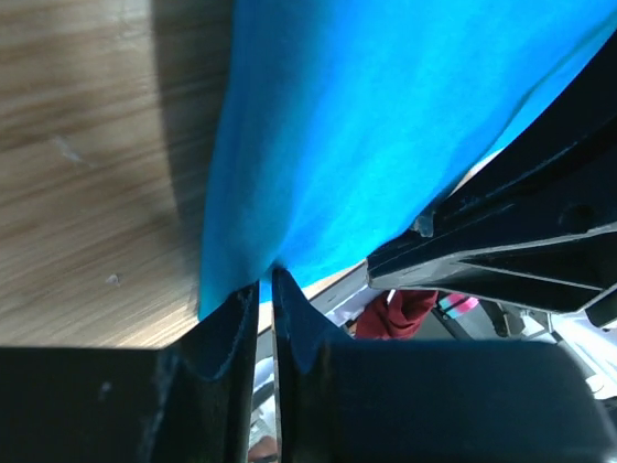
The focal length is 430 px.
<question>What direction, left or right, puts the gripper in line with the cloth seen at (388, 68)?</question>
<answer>right</answer>
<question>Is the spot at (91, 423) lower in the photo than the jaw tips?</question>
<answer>yes</answer>
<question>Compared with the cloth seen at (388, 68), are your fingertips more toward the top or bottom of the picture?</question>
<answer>bottom</answer>
